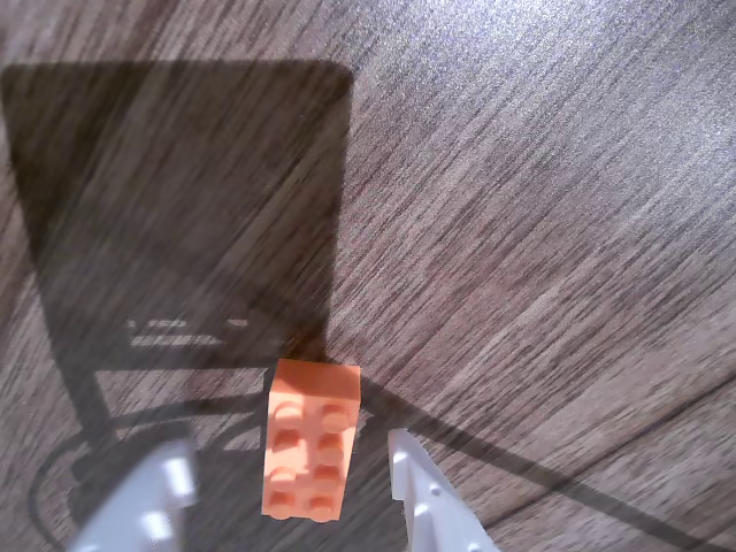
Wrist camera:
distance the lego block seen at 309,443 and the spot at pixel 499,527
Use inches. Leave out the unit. 2.6
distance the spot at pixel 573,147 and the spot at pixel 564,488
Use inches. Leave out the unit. 3.3
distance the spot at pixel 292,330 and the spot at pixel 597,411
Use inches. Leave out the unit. 2.9
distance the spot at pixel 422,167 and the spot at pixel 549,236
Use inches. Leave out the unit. 1.1
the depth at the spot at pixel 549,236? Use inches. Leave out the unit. 3.0
